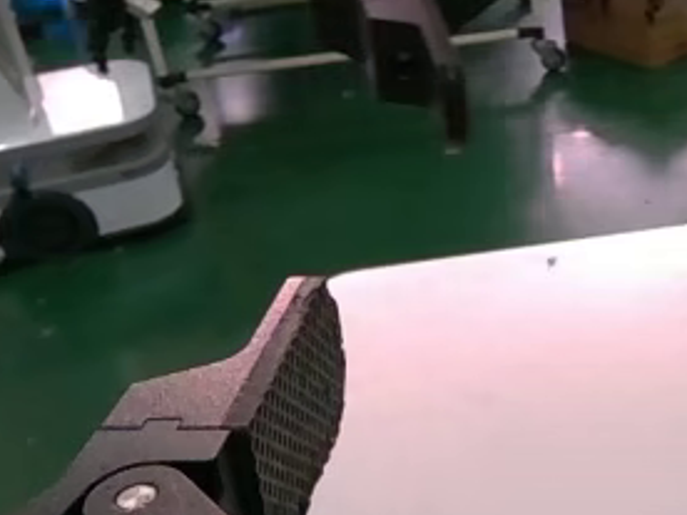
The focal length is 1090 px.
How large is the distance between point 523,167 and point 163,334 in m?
0.877

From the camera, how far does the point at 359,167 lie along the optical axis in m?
2.619

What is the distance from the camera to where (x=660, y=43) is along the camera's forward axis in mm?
2821

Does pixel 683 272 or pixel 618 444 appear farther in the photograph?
pixel 683 272

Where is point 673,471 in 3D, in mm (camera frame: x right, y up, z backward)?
(235, -155, -753)

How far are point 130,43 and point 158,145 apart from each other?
651 millimetres

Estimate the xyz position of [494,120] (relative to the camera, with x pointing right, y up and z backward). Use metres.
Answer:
(0.377, 0.343, -2.716)

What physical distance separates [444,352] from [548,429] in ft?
0.443

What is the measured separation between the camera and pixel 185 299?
7.389ft

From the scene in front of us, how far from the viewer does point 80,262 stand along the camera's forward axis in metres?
2.446

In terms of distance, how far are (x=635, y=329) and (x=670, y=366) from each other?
0.056m

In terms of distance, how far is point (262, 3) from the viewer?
353.4 cm

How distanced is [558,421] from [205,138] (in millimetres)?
2145

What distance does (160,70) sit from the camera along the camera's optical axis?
114.19 inches

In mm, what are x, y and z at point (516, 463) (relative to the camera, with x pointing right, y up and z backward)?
(127, -152, -795)

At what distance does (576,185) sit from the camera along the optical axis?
237.8 cm

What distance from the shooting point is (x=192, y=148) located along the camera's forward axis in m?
2.841

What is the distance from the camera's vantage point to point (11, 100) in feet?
7.465

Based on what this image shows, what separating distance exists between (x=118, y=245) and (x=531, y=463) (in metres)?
1.794
